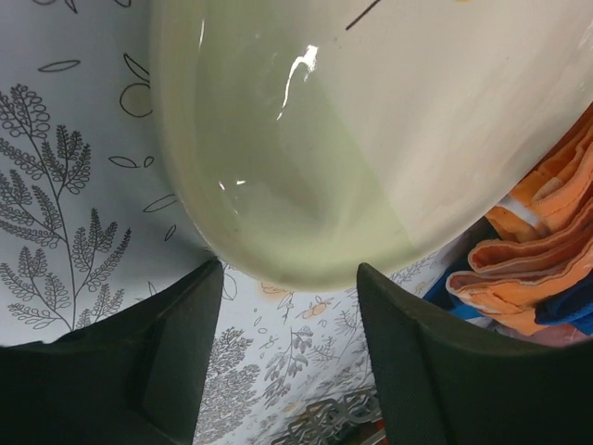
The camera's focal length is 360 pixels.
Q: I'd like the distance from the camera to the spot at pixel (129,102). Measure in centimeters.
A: 9.4 cm
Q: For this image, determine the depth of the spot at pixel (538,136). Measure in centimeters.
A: 19.2 cm
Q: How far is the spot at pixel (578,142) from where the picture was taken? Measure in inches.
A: 7.3 in
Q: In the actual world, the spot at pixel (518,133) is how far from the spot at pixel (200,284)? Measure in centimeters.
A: 17.5 cm
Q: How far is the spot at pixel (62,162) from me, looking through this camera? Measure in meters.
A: 0.095 m
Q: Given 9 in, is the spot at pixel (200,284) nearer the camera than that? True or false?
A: True
